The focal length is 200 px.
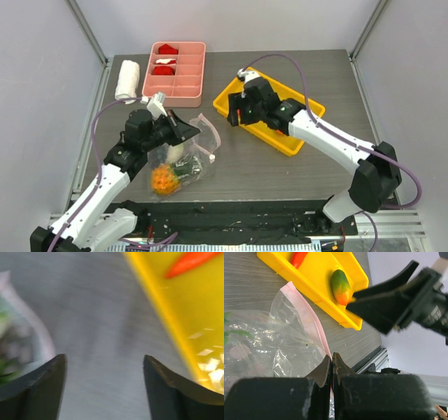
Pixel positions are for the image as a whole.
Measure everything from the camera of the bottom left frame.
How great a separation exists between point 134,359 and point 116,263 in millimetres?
148

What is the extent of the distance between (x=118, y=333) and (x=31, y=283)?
0.576 ft

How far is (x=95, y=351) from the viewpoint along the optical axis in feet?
1.072

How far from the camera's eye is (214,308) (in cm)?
27.9

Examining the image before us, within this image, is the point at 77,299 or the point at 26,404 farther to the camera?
the point at 77,299

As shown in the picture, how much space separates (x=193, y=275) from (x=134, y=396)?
19.7 centimetres

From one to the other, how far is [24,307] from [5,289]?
51 mm

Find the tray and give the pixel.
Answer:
(143, 283)

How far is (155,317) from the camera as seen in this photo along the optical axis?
0.301 metres

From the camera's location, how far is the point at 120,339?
0.316 meters

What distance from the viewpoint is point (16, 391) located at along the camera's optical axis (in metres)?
0.079

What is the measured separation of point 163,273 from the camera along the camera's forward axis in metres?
0.290

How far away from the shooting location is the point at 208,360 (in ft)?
0.932

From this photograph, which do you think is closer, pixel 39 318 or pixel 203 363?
pixel 203 363

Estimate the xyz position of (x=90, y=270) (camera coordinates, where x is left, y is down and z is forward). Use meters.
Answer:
(0.033, -0.103, 0.320)

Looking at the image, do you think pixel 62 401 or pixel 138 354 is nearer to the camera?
pixel 138 354

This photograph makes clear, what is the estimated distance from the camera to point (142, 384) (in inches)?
12.29

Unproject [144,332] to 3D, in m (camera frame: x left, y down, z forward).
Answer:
(-0.048, -0.006, 0.306)
